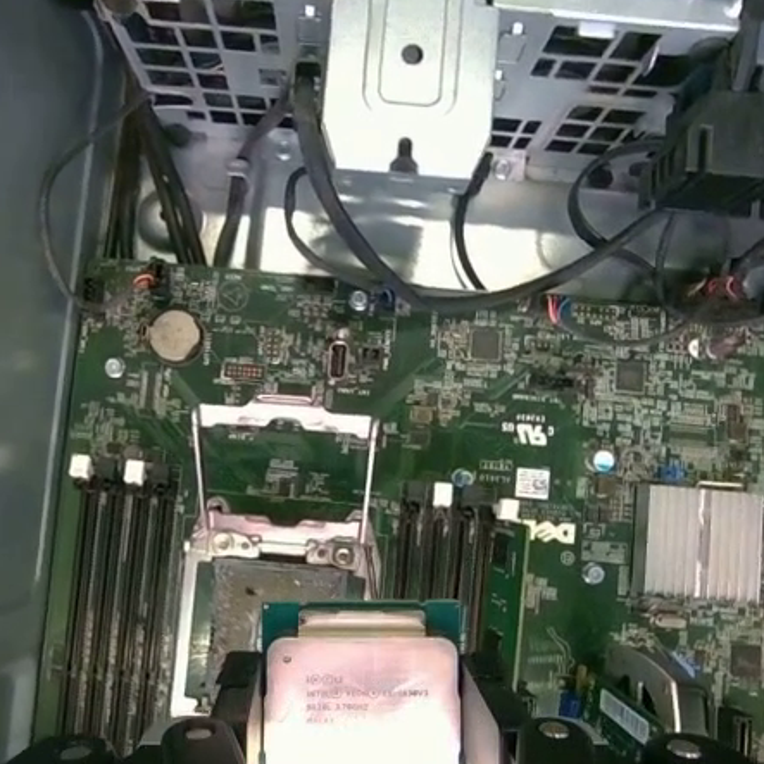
How much jaw opening does the silver heatsink at (x=699, y=535) require?
(A) 0.047 m (B) 0.033 m (C) 0.067 m (D) 0.023 m

(A)

Measure how far the chip at (x=485, y=337) and the circuit board at (x=492, y=400) are from each other.
(A) 0.075 m (B) 0.015 m (C) 0.044 m (D) 0.026 m

(D)

How far away from the viewer does the circuit board sit?
(A) 0.270 m (B) 0.157 m

(A)

